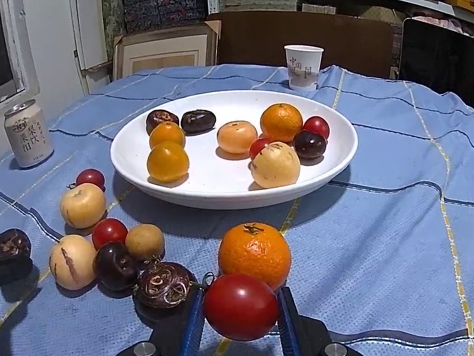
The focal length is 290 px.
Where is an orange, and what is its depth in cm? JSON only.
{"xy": [253, 249], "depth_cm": 16.5}
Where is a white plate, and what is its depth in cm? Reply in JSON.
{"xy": [217, 182], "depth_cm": 26.4}
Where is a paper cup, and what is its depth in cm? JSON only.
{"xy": [303, 59], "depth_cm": 45.3}
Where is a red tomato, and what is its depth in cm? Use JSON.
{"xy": [240, 306], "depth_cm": 10.8}
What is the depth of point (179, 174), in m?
0.249
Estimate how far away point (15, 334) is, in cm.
15.1
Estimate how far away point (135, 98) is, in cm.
51.6
